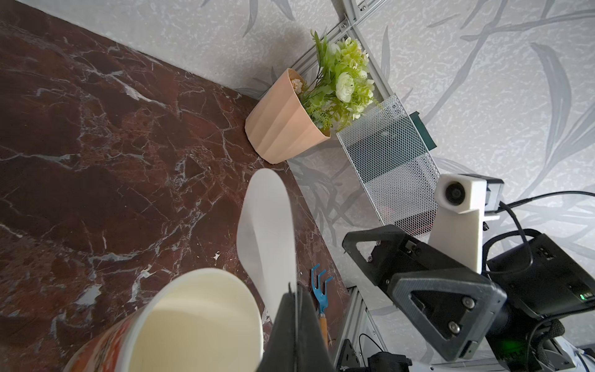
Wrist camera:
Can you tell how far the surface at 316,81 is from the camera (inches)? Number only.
21.0
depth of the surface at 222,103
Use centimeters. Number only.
55.8
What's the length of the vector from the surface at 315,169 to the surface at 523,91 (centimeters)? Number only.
58.0
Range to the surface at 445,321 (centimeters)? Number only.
16.5
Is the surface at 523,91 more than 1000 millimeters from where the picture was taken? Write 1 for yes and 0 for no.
0
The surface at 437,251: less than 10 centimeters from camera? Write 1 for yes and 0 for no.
0
